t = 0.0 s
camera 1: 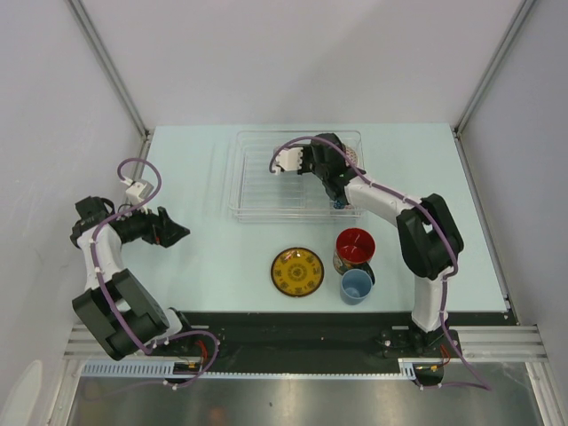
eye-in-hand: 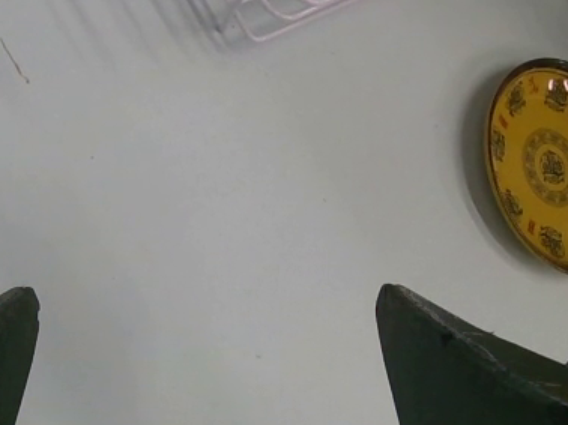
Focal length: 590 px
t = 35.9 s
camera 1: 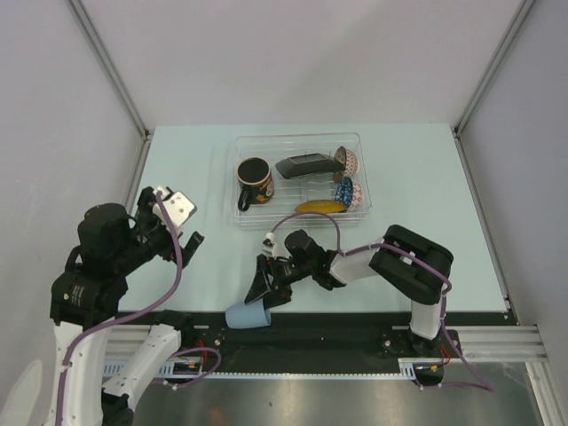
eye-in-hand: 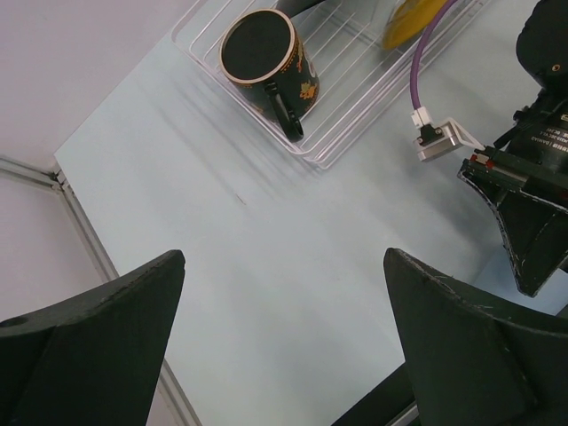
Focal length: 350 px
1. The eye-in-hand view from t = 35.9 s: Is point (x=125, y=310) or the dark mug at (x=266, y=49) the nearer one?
Point (x=125, y=310)
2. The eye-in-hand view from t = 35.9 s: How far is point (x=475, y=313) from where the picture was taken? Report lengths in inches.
Around 3.0 inches
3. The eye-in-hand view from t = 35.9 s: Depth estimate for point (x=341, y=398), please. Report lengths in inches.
Around 16.8 inches
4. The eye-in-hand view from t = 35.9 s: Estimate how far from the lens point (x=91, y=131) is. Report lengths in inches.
Around 26.6 inches
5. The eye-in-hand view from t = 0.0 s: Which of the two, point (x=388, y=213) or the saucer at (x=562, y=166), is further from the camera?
The saucer at (x=562, y=166)
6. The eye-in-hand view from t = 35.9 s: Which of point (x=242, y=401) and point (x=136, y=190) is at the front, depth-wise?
Point (x=242, y=401)
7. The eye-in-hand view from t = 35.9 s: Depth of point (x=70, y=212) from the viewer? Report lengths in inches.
Around 27.0 inches
